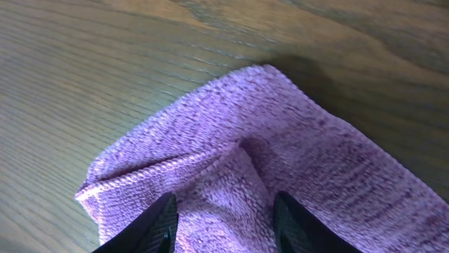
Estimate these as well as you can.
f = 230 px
Question: Tell me how to nudge the arm so it's aiming right at the purple cloth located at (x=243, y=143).
Answer: 1.0 cm to the right and 2.2 cm up, roughly.

Question: How far away along the pointing direction is the purple cloth from the gripper fingertips?
Answer: Still 1.7 cm.

